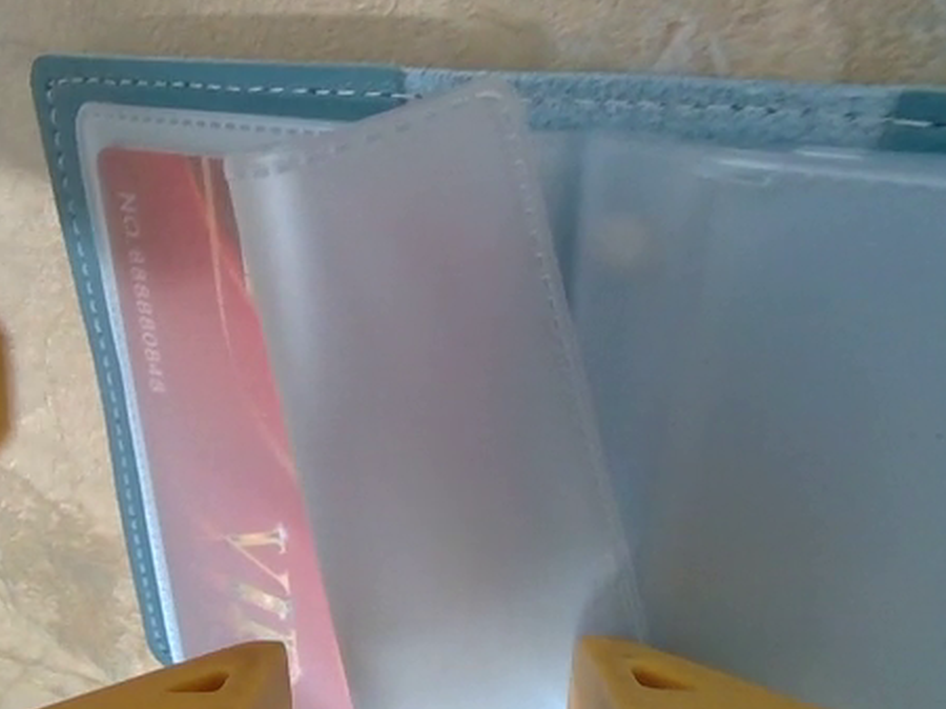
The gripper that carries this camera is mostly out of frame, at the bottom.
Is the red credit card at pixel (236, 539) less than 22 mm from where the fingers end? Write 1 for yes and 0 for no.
0
